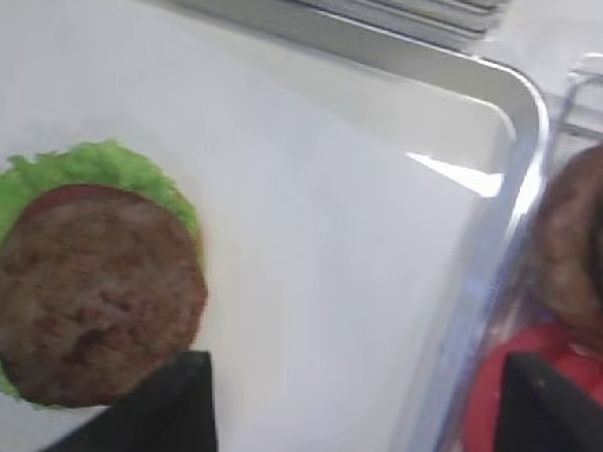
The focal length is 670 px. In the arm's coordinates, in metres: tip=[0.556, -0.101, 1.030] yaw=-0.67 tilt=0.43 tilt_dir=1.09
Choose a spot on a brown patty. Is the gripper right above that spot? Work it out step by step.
Brown patty: at (97, 291)
Going straight down, the gripper lands at: (390, 334)
Gap right in the image ≈ -0.122 m
Gap up in the image ≈ 0.018 m
Image right, in the arm's axes = (cos(yaw), sin(yaw)) = (cos(-0.67), sin(-0.67)) = (0.784, -0.621)
Image up, in the arm's axes = (-sin(yaw), cos(yaw)) = (0.621, 0.784)
Move = gap right × image right + gap up × image up = -0.122 × (0.784, -0.621) + 0.018 × (0.621, 0.784) = (-0.084, 0.090) m
Target = tip + move = (0.556, -0.101) + (-0.084, 0.090) = (0.472, -0.011) m
Length of the move = √((-0.084)² + 0.090²) = 0.123 m
Lined up (within 0.02 m)? 0.123 ≥ 0.02, so no
